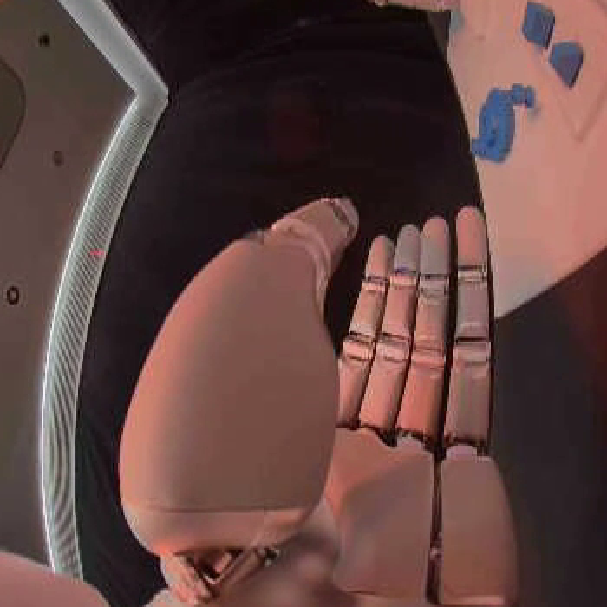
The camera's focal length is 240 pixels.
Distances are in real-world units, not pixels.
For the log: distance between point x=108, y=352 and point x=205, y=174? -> They're about 32.2 inches apart.
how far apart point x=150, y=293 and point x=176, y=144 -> Roughly 27.7 inches.
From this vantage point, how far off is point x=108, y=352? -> About 35.7 inches from the camera.
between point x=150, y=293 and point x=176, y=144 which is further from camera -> Point x=176, y=144 is more distant.
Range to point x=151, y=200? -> Depth: 41.0 inches.
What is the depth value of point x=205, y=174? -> Point x=205, y=174 sits about 37.1 inches away.
